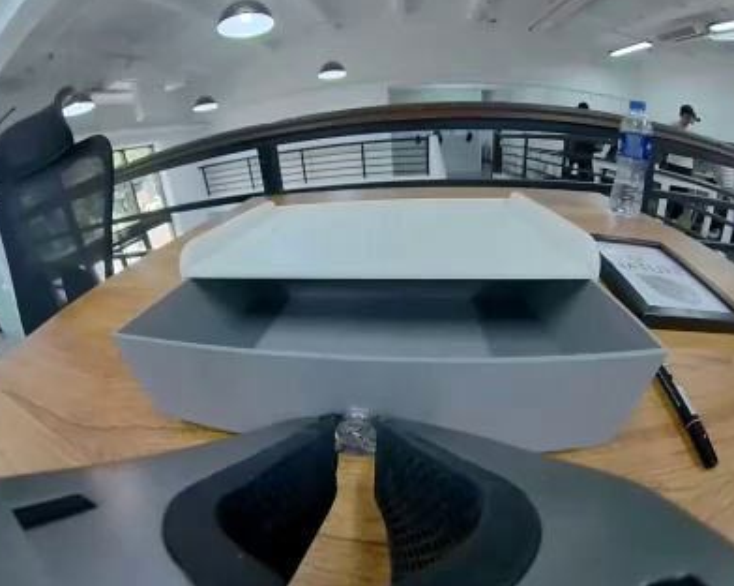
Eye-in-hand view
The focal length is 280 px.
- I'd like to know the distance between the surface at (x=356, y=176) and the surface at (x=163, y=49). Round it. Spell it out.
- Four hundred thirty-one centimetres
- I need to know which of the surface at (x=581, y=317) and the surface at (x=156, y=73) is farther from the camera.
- The surface at (x=156, y=73)
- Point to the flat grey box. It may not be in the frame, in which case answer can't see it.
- (x=390, y=242)
